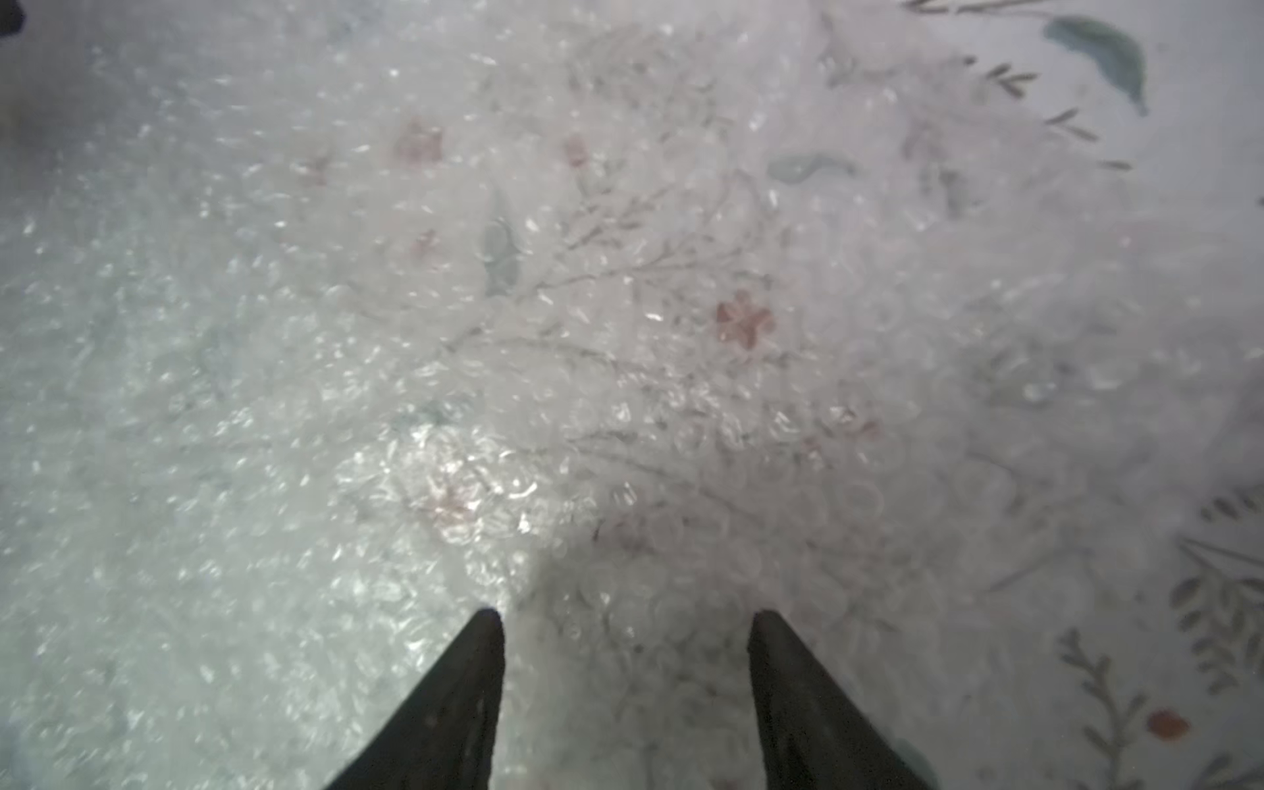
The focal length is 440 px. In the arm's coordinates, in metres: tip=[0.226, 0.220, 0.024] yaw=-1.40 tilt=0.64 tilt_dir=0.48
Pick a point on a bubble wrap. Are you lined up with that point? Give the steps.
Bubble wrap: pixel (629, 322)
Spot straight below the gripper: (640, 618)
Offset right in the picture ≈ -0.002 m
Offset up in the picture ≈ 0.068 m
Picture right, in the arm's axes = (cos(yaw), sin(yaw)) = (cos(-1.40), sin(-1.40)) = (0.170, -0.985)
Picture up, in the arm's axes = (-sin(yaw), cos(yaw)) = (0.985, 0.170)
Move = offset right × picture right + offset up × picture up = -0.002 × (0.170, -0.985) + 0.068 × (0.985, 0.170) = (0.067, 0.014) m
Target = tip + move = (0.226, 0.220) + (0.067, 0.014) = (0.293, 0.234) m
Distance to move = √(0.067² + 0.014²) = 0.068 m
Lined up (within 0.02 m)? 0.068 ≥ 0.02, so no
